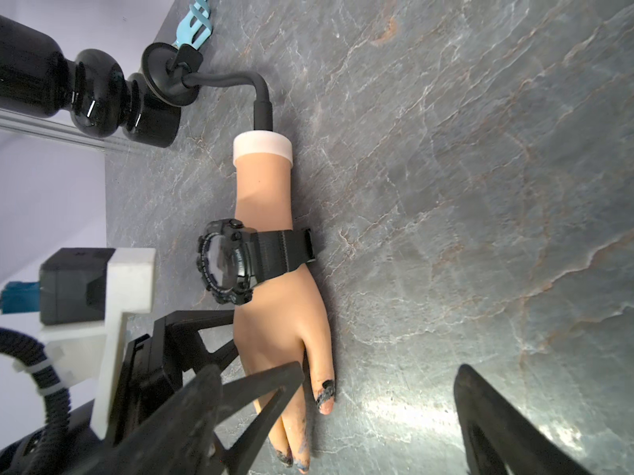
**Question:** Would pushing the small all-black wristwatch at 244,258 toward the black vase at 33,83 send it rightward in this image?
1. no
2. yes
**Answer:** 1. no

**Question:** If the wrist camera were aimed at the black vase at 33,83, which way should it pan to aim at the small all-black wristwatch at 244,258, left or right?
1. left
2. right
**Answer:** 2. right

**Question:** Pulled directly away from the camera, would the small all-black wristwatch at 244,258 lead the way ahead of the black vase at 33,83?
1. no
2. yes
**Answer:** 1. no

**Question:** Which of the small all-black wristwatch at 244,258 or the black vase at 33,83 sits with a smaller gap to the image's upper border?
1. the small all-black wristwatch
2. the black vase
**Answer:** 2. the black vase

